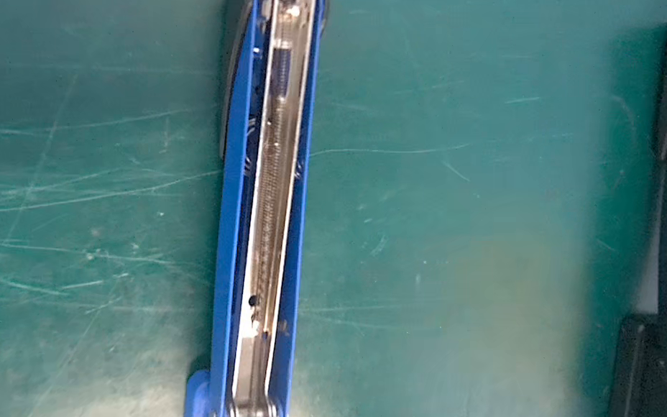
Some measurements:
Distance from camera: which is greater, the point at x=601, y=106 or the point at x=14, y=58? the point at x=601, y=106
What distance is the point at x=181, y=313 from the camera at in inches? 6.5in
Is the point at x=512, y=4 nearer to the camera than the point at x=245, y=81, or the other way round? the point at x=245, y=81
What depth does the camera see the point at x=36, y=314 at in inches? 5.7in
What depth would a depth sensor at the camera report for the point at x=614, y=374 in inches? 10.5in
